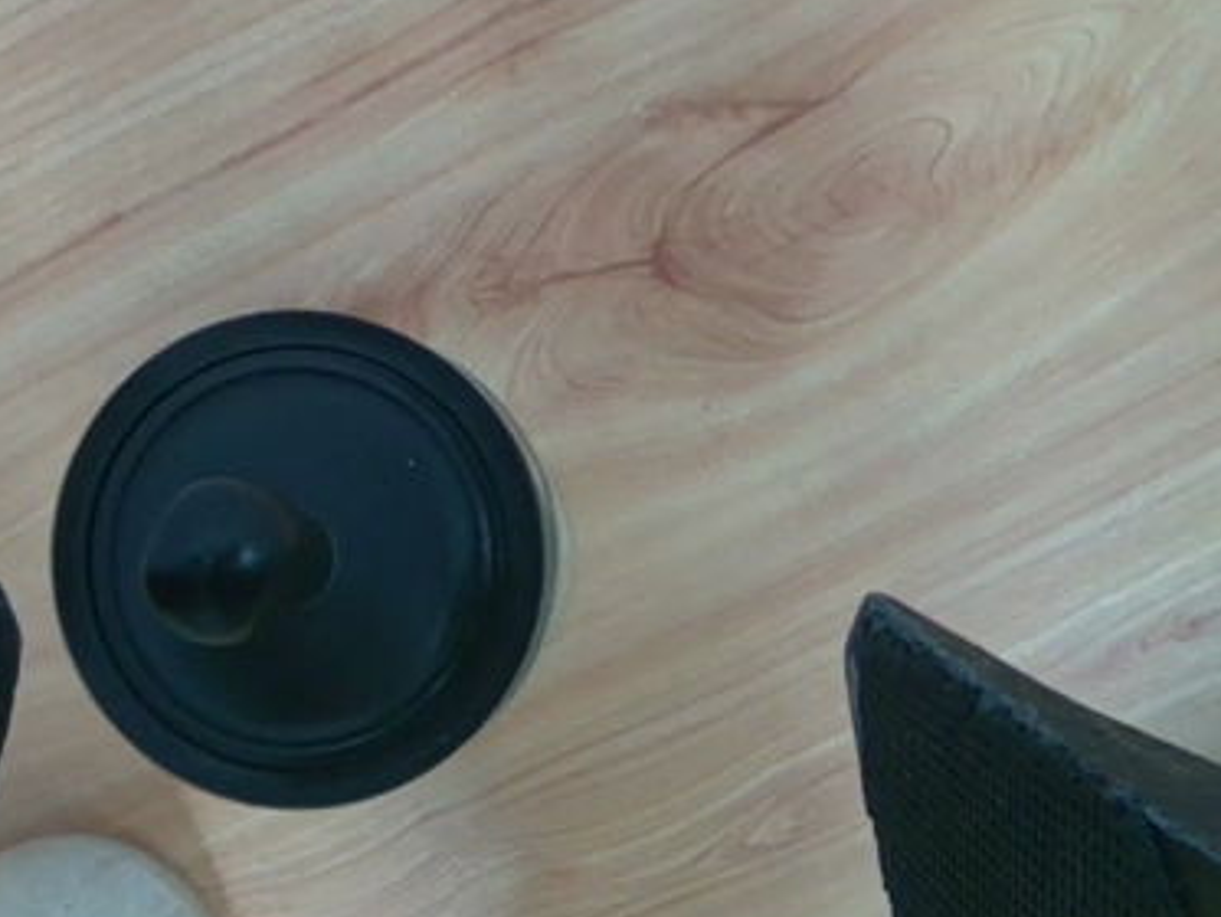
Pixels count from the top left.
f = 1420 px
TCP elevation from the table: 130 mm.
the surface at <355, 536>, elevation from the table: 114 mm.
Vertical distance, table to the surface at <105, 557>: 112 mm.
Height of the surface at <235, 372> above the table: 111 mm.
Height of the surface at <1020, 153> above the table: 0 mm.
